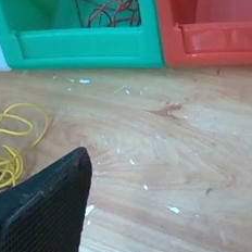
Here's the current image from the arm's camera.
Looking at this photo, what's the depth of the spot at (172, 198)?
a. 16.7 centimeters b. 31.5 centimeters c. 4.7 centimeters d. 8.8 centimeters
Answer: b. 31.5 centimeters
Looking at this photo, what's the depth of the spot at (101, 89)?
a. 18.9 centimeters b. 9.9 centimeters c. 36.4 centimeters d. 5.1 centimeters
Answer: c. 36.4 centimeters
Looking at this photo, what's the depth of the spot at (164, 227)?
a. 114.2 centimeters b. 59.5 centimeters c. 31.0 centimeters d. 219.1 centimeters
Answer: c. 31.0 centimeters
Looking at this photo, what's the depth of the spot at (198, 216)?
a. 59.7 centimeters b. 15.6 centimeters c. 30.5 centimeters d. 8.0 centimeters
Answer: c. 30.5 centimeters
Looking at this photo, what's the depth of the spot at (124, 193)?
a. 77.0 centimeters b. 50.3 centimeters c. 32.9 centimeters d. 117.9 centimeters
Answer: c. 32.9 centimeters
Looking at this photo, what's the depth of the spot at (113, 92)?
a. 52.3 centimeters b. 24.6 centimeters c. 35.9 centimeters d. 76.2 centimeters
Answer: c. 35.9 centimeters
